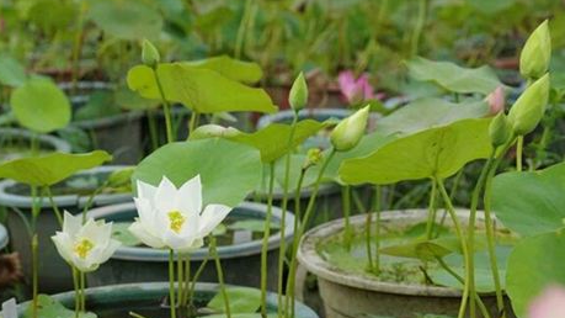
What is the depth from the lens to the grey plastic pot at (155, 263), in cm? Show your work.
Edges: (89, 214), (295, 220)
True span across the view ≈ 27.8 cm
Span in the image = √((295 - 89)² + (220 - 214)²) = 206 px
Focal length ≈ 2030 px
Distance from the camera = focal length · true span / span in the image = 2030 · 27.8 / 206 = 274.0 cm
